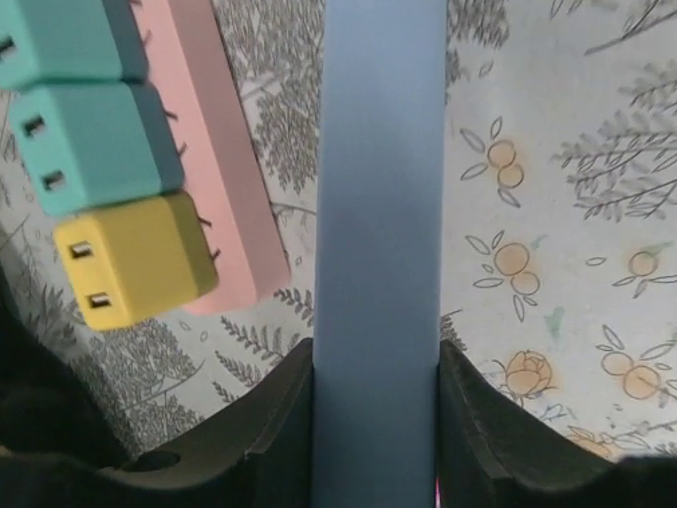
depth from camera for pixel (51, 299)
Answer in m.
It's 0.342 m away.
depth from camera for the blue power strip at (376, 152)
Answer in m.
It's 0.123 m away.
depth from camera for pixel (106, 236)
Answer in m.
It's 0.196 m away.
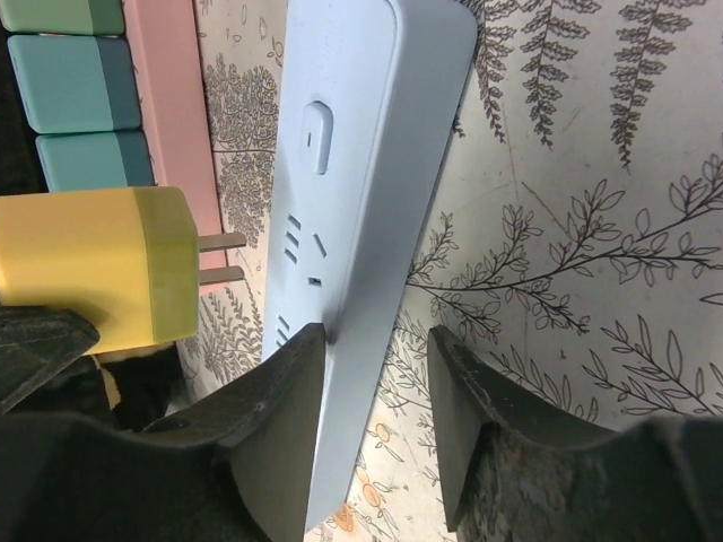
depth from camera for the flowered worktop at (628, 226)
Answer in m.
It's 0.097 m away.
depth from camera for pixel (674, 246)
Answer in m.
It's 0.091 m away.
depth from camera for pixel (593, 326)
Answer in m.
It's 0.109 m away.
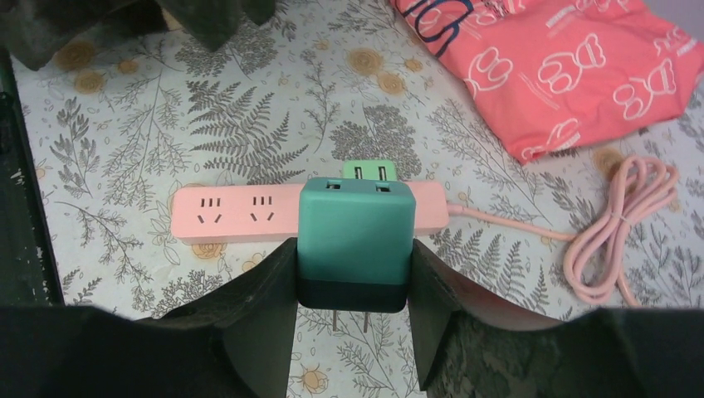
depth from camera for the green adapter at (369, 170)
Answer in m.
It's 0.267 m away.
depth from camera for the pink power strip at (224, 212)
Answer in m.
It's 0.292 m away.
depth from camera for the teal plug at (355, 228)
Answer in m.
It's 0.122 m away.
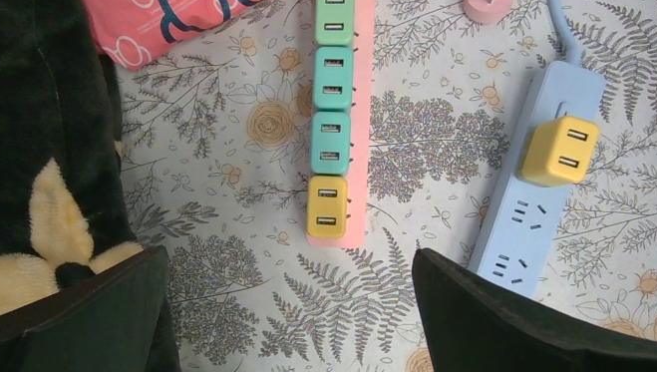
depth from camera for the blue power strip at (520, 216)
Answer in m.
It's 0.322 m away.
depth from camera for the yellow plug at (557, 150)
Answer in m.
It's 0.279 m away.
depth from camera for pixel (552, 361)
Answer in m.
It's 0.072 m away.
